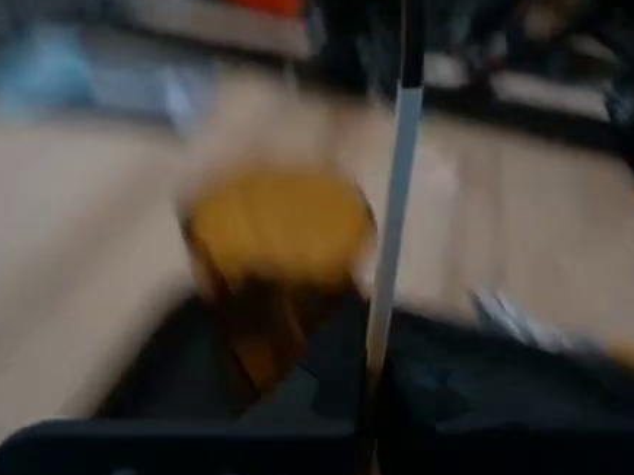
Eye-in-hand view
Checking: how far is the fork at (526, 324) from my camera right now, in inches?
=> about 13.9 inches
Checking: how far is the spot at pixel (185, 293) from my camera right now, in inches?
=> about 13.4 inches
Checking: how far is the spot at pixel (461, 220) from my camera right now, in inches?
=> about 17.7 inches
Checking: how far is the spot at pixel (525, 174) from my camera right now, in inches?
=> about 21.2 inches
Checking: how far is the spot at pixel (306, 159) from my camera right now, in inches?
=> about 19.8 inches
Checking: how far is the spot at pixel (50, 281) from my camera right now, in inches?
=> about 13.2 inches
